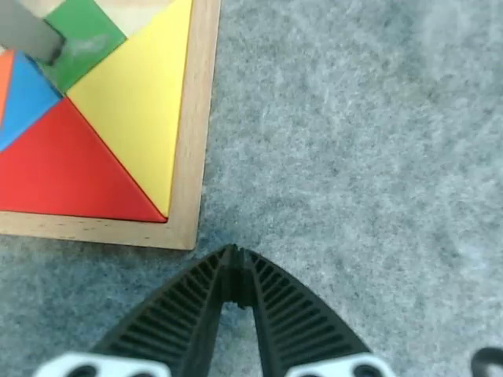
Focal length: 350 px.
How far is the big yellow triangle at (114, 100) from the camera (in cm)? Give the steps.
Real span ≈ 4.6 cm
Endpoints: (69, 96), (180, 108)
Span in pixels = √((180 − 69)² + (108 − 96)²) = 112 px
Distance = focal length × real span ÷ span in pixels = 350 × 4.6 ÷ 112 = 14.4 cm
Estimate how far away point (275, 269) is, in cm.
11.0
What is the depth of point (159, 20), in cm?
14.6
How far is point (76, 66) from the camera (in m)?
0.146
